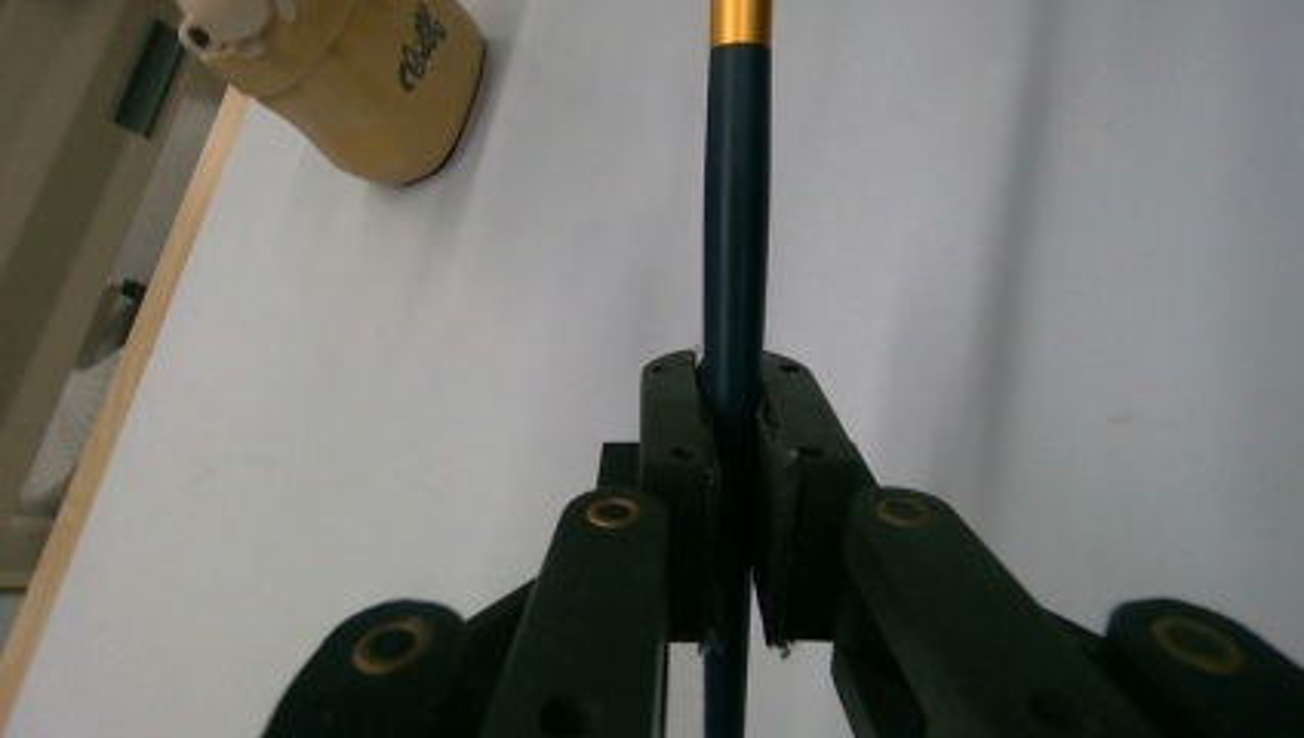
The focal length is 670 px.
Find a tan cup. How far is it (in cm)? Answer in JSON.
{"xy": [364, 69], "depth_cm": 23.3}
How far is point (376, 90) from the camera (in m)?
0.239
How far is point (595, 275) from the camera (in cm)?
21.5
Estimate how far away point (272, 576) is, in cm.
25.8
